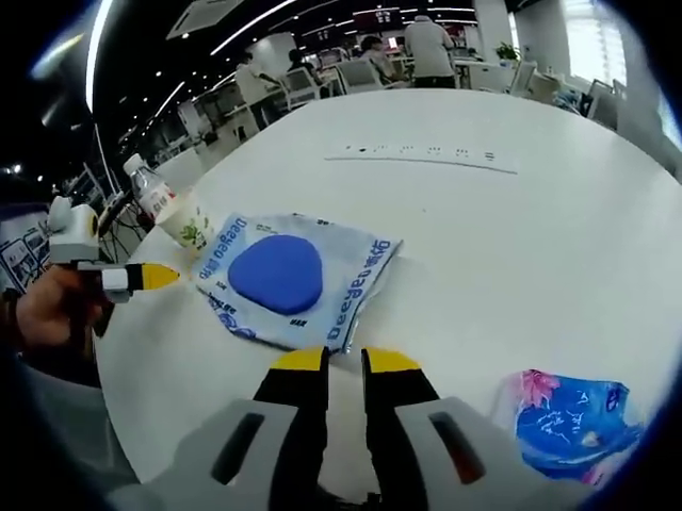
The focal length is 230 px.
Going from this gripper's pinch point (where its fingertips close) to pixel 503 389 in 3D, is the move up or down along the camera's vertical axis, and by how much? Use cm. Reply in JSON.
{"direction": "down", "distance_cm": 2.9}

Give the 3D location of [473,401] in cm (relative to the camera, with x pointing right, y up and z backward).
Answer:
(7.7, -8.9, -9.6)

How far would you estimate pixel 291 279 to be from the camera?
0.182m

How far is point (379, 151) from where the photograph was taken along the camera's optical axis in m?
0.316

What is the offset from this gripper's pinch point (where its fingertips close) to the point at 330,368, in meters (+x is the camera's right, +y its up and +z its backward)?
(-0.021, -0.023, -0.009)

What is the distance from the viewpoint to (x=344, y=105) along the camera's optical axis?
23.93 inches

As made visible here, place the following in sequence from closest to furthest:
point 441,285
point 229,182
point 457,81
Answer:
point 441,285 → point 229,182 → point 457,81

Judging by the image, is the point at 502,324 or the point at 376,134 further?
the point at 376,134

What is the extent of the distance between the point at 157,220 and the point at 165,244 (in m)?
0.168

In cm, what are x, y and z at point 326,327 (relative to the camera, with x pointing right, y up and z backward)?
(-1.2, -5.1, -14.8)

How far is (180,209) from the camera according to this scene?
0.699 feet

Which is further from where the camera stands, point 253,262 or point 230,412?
point 253,262

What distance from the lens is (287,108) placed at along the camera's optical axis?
8.726 ft

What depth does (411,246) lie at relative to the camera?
0.186m

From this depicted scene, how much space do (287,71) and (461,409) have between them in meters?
3.045

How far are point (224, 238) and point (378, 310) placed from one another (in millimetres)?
197

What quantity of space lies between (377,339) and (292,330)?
0.201 ft

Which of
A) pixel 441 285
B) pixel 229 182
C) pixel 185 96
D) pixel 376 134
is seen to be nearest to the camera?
pixel 441 285

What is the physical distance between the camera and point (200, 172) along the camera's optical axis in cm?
158.7

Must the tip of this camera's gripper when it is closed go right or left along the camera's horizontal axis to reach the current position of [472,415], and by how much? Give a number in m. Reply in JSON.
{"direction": "right", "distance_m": 0.029}

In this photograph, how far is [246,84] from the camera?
2.328 m

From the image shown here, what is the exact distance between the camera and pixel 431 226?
19.5cm

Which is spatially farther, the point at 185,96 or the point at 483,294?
the point at 185,96

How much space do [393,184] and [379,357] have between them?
0.203 metres

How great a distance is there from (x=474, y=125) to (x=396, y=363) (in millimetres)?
432

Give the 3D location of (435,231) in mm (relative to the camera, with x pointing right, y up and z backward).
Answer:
(80, 18, -189)

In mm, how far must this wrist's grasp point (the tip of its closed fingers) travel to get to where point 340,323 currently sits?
21
